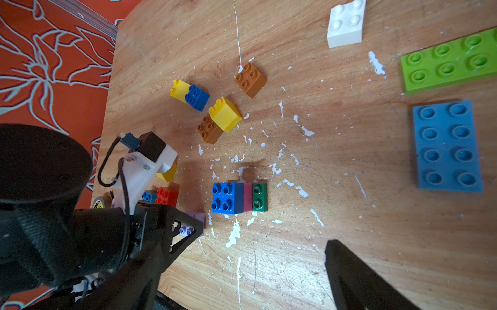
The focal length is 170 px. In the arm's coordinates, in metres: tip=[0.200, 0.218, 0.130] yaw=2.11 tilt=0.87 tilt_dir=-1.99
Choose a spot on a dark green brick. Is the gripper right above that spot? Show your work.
Dark green brick: pixel (259, 188)
Spot straight below the gripper: (305, 221)
Offset right in the image ≈ -0.048 m
Offset up in the image ≈ 0.032 m
Image right, in the arm's axes = (cos(yaw), sin(yaw)) = (cos(2.11), sin(2.11)) = (-0.513, 0.858)
Image up, in the arm's axes = (-sin(yaw), cos(yaw)) = (-0.858, -0.513)
Move = offset right × image right + offset up × image up = -0.048 × (-0.513, 0.858) + 0.032 × (-0.858, -0.513) = (-0.003, -0.058) m
Target = tip + move = (0.200, 0.218) + (-0.003, -0.058) = (0.197, 0.160) m
Length of the move = √((-0.003)² + (-0.058)²) = 0.058 m
Lined up (within 0.02 m)? 0.058 ≥ 0.02, so no
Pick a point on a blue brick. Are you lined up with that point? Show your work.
Blue brick: pixel (447, 158)
Spot straight below the gripper: (305, 221)
Offset right in the image ≈ 0.113 m
Offset up in the image ≈ 0.052 m
Image right, in the arm's axes = (cos(yaw), sin(yaw)) = (cos(2.11), sin(2.11)) = (-0.513, 0.858)
Image up, in the arm's axes = (-sin(yaw), cos(yaw)) = (-0.858, -0.513)
Move = offset right × image right + offset up × image up = 0.113 × (-0.513, 0.858) + 0.052 × (-0.858, -0.513) = (-0.103, 0.070) m
Target = tip + move = (0.200, 0.218) + (-0.103, 0.070) = (0.097, 0.288) m
Length of the move = √((-0.103)² + 0.070²) = 0.125 m
Lined up (within 0.02 m)? 0.125 ≥ 0.02, so no
